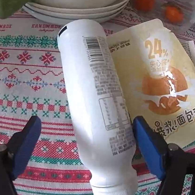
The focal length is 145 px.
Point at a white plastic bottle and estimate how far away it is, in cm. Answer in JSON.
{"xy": [99, 102], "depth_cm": 10.1}
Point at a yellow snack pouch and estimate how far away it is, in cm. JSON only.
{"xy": [160, 83], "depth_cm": 13.8}
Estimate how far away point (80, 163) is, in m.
0.12
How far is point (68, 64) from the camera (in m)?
0.12
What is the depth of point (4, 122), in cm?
12.4
